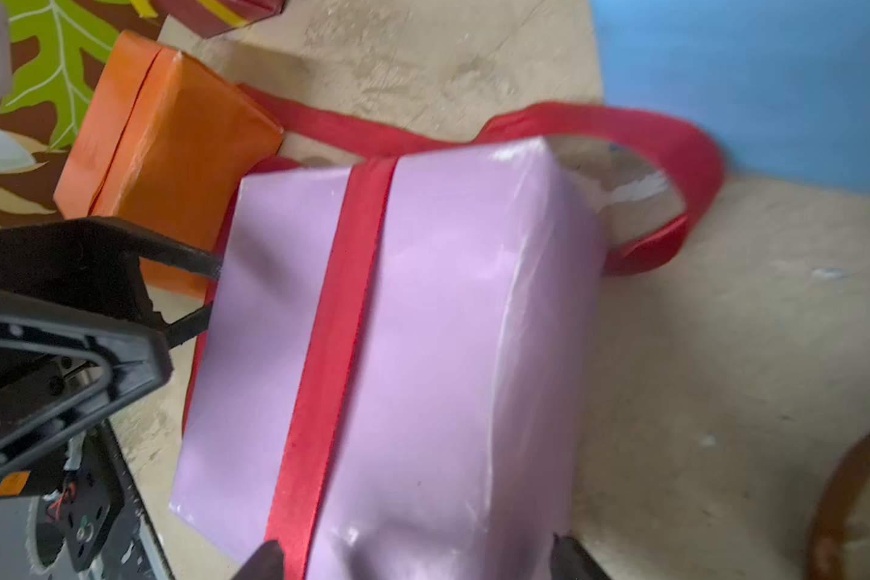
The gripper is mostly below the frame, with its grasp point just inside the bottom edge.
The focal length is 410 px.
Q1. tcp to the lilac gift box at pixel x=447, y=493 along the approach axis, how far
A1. 0.008 m

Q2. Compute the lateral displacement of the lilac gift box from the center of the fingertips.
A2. Right by 0.007 m

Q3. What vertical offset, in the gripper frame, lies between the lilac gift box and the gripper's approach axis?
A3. Up by 0.012 m

